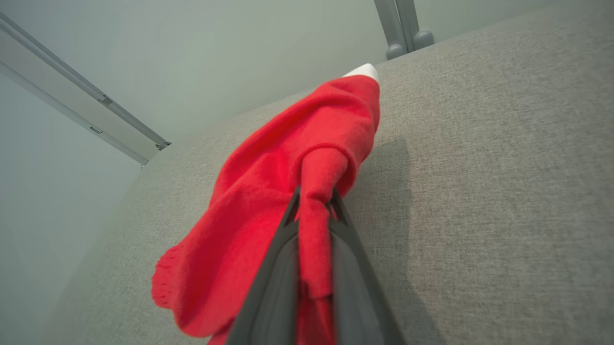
Q1. Is it the spot at pixel column 453, row 236 or the spot at pixel column 76, row 252 that's farther from the camera?
A1. spot at pixel column 76, row 252

Q2. How far away from the viewer does the spot at column 479, row 191 sit, in centimeters? No need to be exact. Number only.
A2. 14

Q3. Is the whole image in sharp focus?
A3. No, blurry near the bottom

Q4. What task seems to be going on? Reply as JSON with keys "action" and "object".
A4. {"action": "picking up or moving", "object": "red cloth"}

Q5. Work out how far the spot at pixel column 125, row 265 is from the camera's viewpoint. In centimeters, please. No need to be exact. Number only.
A5. 27

Q6. i need the depth for the spot at pixel column 377, row 17
In centimeters, please. No need to be exact. Number only.
A6. 45

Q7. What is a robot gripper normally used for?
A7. It is used to grasp, hold and move objects.

